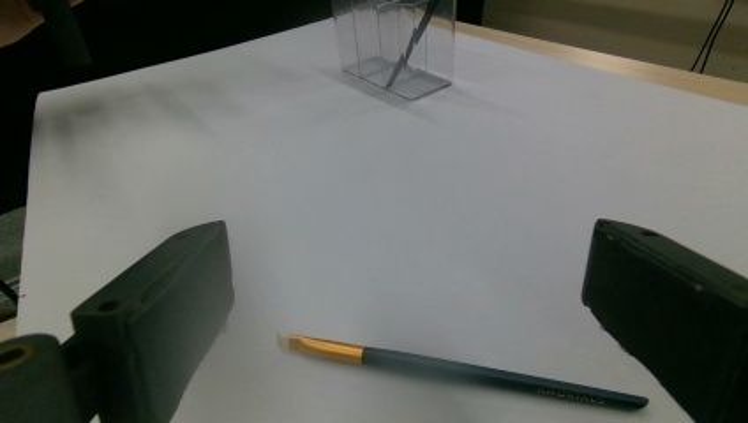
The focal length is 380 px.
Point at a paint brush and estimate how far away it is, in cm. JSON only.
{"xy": [406, 363], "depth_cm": 16.3}
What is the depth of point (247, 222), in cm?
25.0
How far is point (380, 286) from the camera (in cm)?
20.1
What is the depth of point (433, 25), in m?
0.336
